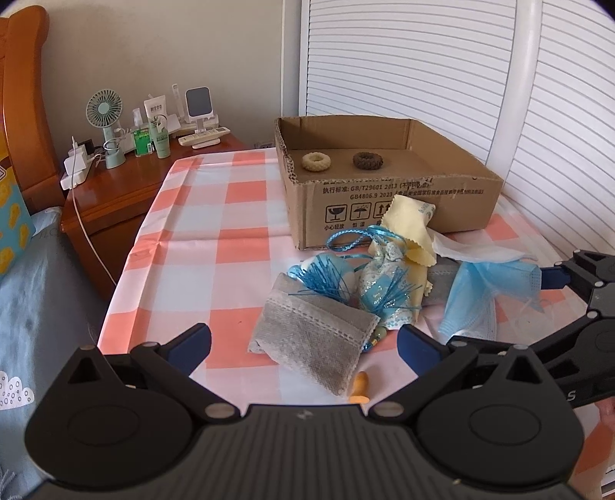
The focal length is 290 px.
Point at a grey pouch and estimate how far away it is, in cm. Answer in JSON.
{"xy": [314, 335], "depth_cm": 19.6}
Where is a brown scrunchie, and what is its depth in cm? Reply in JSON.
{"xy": [364, 160], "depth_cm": 40.0}
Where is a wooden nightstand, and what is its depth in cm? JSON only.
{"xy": [114, 200], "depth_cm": 48.5}
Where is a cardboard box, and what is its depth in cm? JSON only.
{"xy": [426, 167], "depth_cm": 42.8}
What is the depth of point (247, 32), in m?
0.737
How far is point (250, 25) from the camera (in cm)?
72.2
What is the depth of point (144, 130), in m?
0.599
